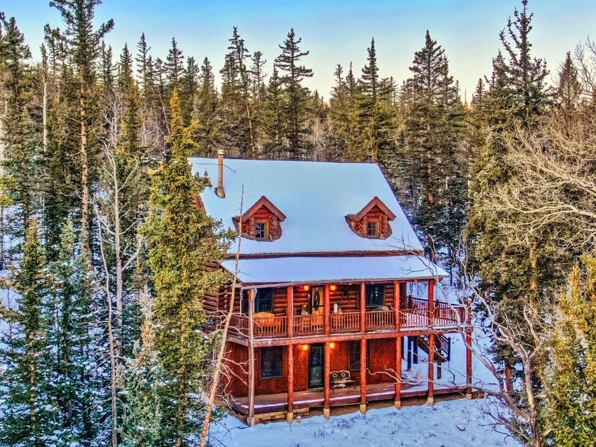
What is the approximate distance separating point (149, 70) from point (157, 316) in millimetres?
47786

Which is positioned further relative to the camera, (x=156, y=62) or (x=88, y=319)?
(x=156, y=62)

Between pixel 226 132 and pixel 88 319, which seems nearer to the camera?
pixel 88 319

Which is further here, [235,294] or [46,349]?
[235,294]

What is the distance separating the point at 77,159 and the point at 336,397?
19908mm

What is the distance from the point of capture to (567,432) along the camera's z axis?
956 cm

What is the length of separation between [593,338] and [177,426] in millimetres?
10678

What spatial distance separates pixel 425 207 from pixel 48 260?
25905 mm

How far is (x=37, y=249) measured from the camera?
17.0 m

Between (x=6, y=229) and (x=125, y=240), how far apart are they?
42.1 feet

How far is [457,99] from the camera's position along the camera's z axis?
165ft

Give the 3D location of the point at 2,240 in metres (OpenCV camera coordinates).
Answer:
(-19.93, 1.14, 34.21)

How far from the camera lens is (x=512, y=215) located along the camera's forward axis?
2198cm

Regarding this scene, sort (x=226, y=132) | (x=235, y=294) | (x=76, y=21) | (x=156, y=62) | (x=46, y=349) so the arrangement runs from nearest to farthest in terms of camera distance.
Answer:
(x=46, y=349)
(x=235, y=294)
(x=76, y=21)
(x=226, y=132)
(x=156, y=62)

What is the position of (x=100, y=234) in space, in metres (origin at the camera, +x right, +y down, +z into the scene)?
(-7.63, 0.41, 19.57)

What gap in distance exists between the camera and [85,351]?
1839cm

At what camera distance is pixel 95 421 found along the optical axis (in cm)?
1708

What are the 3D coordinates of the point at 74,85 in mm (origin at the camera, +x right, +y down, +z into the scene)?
(-12471, -7679, 28325)

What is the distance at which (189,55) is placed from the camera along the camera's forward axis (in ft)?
197

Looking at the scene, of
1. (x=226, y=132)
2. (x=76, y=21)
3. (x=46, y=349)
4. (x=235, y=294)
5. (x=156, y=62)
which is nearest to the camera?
(x=46, y=349)

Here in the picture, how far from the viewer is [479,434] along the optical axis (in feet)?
68.3

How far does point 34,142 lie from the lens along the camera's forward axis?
39.0 m

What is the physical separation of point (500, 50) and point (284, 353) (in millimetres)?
17072
